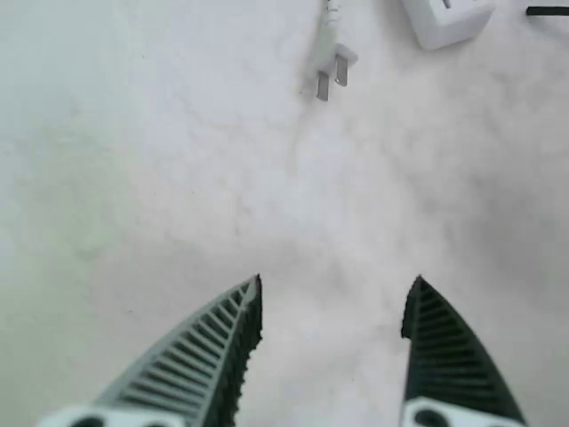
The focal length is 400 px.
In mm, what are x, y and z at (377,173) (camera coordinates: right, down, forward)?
(42, -19, 182)

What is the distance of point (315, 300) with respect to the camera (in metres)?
0.18

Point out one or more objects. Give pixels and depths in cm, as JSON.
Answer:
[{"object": "socket", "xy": [445, 18], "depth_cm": 16.8}, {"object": "loose plug", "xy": [332, 71], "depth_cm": 18.0}]

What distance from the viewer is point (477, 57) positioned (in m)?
0.18

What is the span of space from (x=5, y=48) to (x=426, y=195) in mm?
233

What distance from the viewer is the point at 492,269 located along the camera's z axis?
17.0 cm

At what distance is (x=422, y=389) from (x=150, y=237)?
0.14 m

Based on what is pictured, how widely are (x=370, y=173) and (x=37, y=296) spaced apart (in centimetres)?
16.8

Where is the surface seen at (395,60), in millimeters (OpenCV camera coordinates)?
(52, -72, 189)

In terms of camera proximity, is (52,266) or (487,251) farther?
(52,266)

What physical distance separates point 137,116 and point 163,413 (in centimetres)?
15.9

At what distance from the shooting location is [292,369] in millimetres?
173

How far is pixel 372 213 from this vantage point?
180 millimetres

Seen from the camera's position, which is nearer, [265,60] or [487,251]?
[487,251]

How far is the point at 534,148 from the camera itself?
0.17 meters

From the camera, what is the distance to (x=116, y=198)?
0.642 feet

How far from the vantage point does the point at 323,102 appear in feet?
0.62
